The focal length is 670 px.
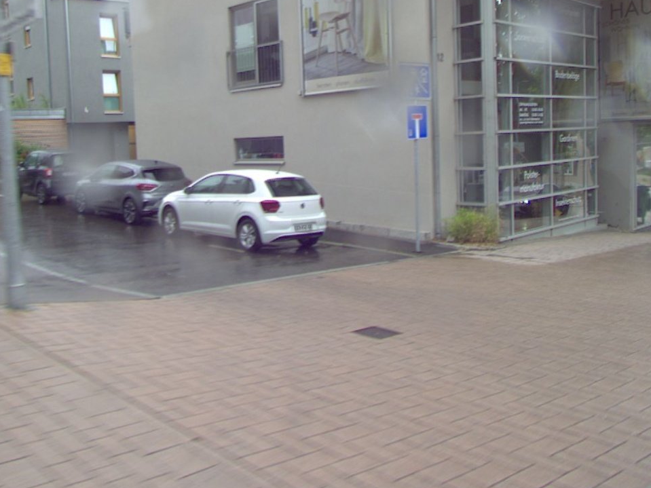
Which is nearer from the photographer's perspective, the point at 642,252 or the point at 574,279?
the point at 574,279

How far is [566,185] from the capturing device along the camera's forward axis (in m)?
17.8

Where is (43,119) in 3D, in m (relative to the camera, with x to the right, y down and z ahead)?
(-14.19, -6.01, 32.40)

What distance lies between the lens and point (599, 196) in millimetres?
18648

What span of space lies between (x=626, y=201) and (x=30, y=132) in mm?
26637

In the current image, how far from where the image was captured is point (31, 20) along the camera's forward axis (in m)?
5.62

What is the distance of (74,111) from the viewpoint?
33310 mm

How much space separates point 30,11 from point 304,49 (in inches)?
415

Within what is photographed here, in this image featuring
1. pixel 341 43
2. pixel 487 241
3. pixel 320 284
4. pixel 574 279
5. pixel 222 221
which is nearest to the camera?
pixel 320 284

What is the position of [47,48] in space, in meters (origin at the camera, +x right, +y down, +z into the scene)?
(-14.69, -9.91, 33.81)

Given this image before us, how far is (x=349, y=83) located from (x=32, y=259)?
757cm

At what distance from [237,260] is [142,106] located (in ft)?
38.2

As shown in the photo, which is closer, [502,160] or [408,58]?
[408,58]

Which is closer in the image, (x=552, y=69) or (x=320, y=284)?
(x=320, y=284)

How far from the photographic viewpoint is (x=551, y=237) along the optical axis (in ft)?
50.4

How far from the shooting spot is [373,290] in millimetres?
8907

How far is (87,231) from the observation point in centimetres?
1439

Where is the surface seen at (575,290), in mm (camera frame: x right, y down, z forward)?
(3235, 561, 9248)

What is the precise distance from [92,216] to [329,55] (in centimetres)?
756

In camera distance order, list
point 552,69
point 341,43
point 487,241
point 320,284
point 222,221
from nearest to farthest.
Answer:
point 320,284 < point 222,221 < point 487,241 < point 341,43 < point 552,69

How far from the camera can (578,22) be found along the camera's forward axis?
18.3 m

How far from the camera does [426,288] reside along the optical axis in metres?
9.26

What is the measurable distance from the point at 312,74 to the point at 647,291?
881 cm
